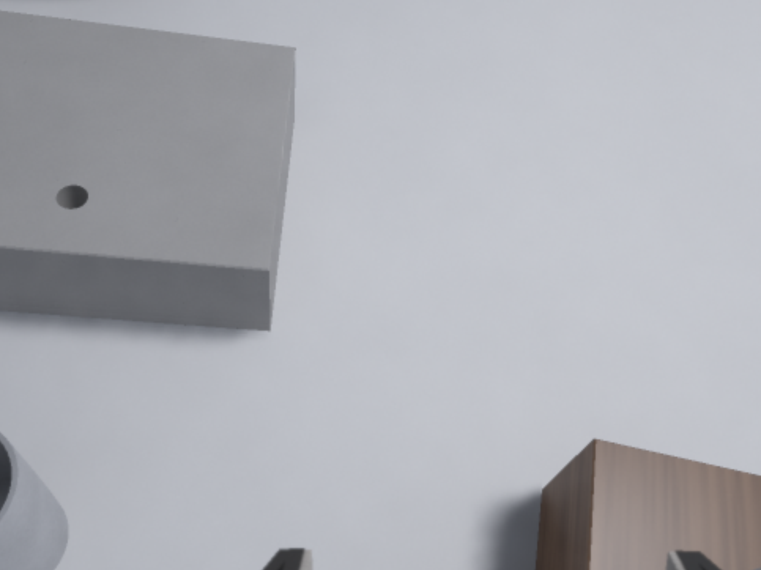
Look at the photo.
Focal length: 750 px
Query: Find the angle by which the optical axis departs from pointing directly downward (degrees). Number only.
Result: 33
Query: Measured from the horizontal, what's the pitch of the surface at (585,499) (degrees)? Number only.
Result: 88
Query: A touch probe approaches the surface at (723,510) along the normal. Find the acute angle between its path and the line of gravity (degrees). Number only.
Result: 0
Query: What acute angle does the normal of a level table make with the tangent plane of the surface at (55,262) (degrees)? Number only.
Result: 0
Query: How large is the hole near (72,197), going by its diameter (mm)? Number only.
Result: 9
